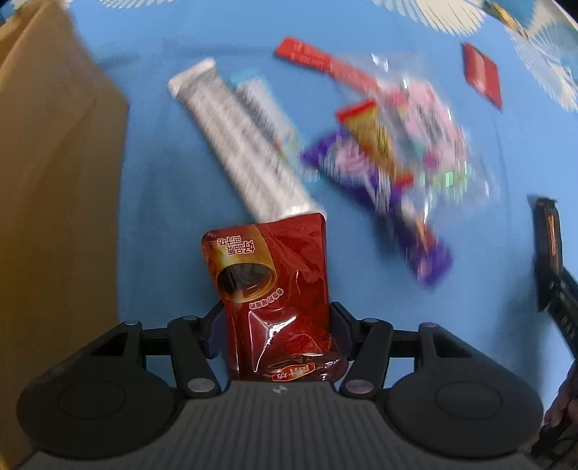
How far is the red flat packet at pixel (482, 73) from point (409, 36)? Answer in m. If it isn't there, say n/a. About 0.103 m, straight-line.
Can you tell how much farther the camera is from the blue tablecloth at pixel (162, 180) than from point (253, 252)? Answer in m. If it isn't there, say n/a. I'd say 0.043 m.
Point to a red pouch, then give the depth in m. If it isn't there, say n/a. (273, 285), 0.130 m
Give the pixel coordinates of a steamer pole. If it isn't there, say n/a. n/a
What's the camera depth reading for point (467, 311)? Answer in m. 0.181 m from the camera.
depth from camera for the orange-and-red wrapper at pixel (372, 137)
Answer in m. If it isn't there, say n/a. Estimated at 0.180 m.
